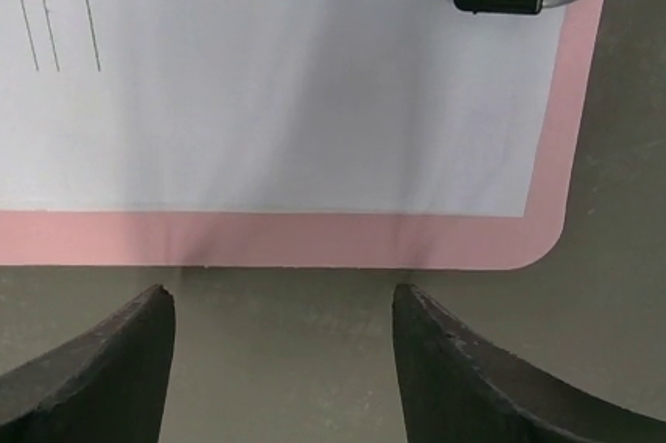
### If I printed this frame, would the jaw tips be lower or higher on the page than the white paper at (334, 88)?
Lower

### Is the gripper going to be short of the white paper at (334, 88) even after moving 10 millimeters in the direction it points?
Yes

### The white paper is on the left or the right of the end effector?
right

